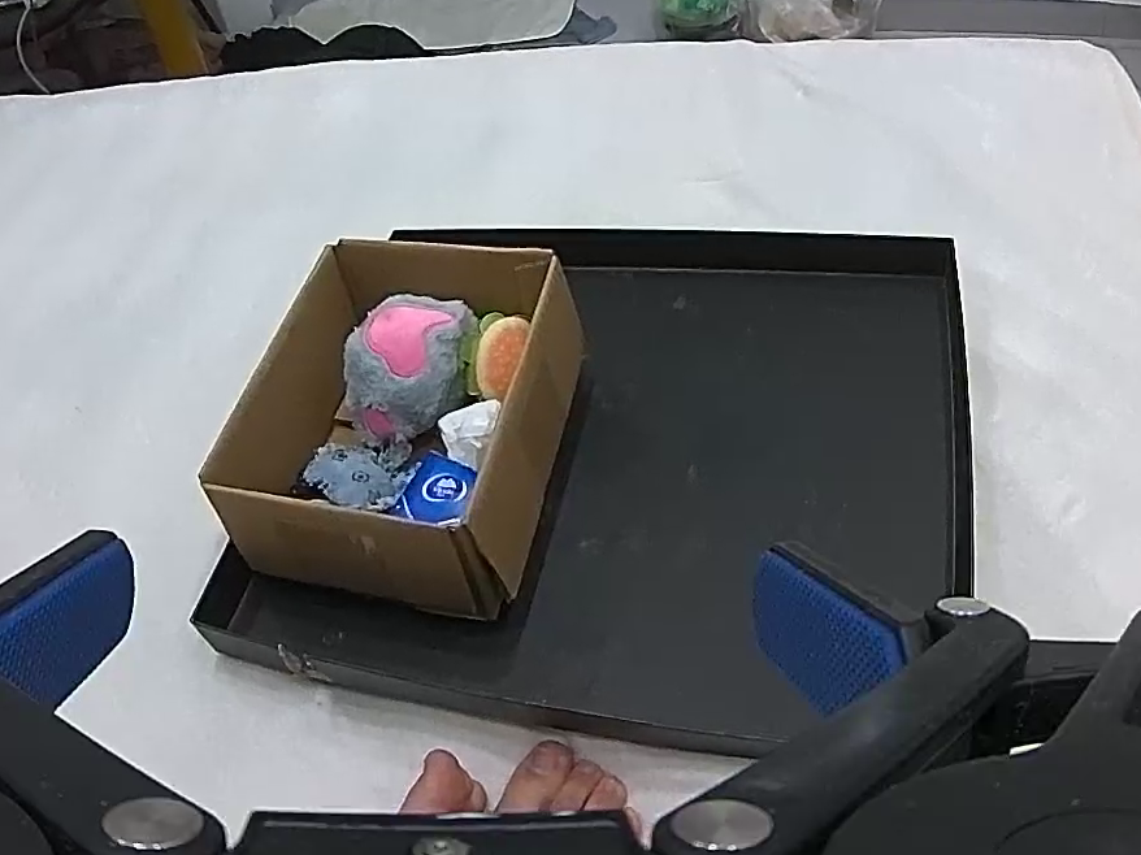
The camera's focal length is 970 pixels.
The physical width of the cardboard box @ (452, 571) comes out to 18.2 centimetres.
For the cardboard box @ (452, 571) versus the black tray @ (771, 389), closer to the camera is the cardboard box.
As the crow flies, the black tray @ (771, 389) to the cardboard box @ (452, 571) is 24.2 centimetres.
